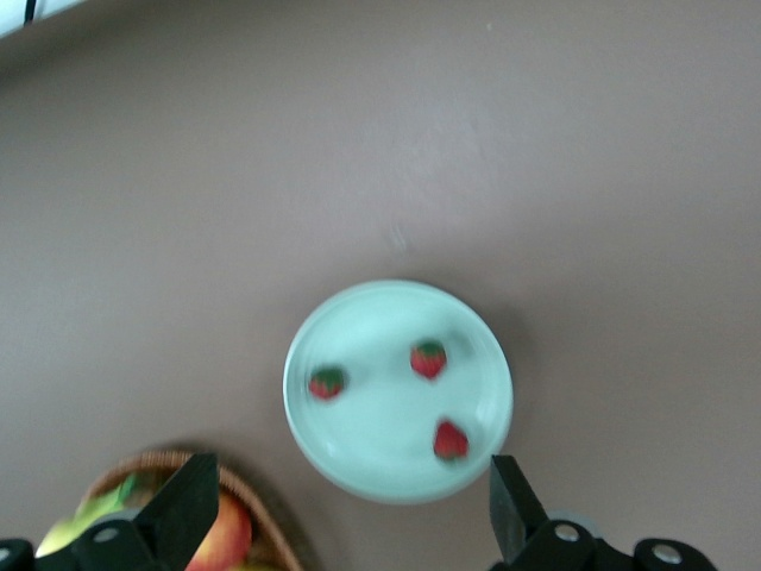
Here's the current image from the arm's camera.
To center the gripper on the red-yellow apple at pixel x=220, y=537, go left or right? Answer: Left.
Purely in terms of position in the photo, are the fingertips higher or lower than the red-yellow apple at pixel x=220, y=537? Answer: Higher.
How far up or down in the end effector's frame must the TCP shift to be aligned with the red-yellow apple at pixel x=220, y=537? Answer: 16.8 cm down.
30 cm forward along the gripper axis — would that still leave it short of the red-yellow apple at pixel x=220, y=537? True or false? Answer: False.
